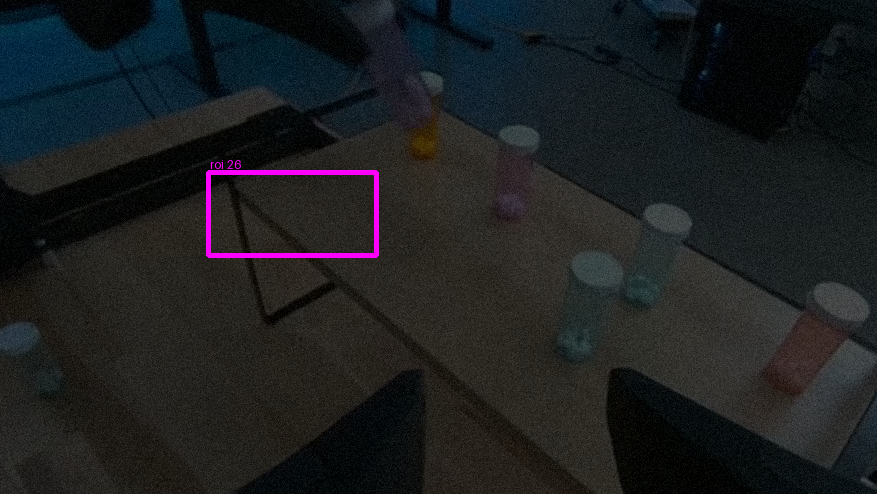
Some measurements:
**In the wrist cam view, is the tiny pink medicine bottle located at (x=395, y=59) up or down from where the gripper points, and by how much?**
up by 6.3 cm

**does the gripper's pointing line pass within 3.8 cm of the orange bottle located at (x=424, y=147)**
no

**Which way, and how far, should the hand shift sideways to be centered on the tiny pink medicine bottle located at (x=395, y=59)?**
left by 5.0 cm

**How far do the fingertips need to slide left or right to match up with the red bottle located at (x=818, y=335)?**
right by 16.5 cm

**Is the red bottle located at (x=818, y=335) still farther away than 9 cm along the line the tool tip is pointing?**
yes

